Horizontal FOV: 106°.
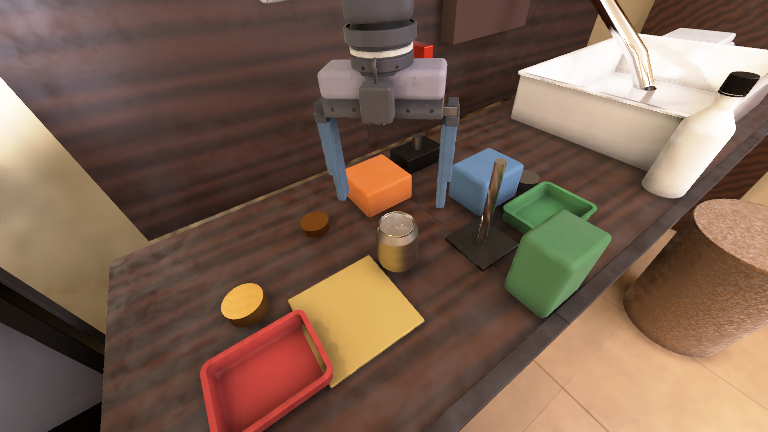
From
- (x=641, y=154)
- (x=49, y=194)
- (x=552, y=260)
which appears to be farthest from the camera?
(x=49, y=194)

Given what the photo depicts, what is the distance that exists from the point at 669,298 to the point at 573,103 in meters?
0.915

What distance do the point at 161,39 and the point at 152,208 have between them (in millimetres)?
395

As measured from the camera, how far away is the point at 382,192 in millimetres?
559

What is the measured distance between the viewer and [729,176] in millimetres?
1353

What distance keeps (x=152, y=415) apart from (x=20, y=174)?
79.9 cm

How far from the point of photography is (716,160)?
25.73 inches

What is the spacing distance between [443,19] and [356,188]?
68.9 cm

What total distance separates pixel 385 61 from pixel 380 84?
0.065ft

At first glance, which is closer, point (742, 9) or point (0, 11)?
point (0, 11)

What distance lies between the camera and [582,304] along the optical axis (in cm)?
41.6

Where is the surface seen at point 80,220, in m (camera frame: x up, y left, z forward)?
(-0.013, 0.876, 0.838)

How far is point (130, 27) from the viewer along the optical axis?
1.796ft

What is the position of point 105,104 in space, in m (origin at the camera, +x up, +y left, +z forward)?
(0.224, 0.560, 0.585)

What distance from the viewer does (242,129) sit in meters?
0.756

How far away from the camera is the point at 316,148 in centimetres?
90.7

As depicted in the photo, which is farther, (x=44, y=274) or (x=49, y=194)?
(x=44, y=274)

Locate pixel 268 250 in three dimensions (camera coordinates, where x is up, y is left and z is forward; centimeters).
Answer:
(-6.4, 21.3, 53.6)

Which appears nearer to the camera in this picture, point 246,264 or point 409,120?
point 246,264

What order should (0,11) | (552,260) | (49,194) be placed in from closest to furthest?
1. (552,260)
2. (0,11)
3. (49,194)

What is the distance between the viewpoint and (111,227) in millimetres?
892

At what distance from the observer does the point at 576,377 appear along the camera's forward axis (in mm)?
1117

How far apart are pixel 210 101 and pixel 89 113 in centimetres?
21.7
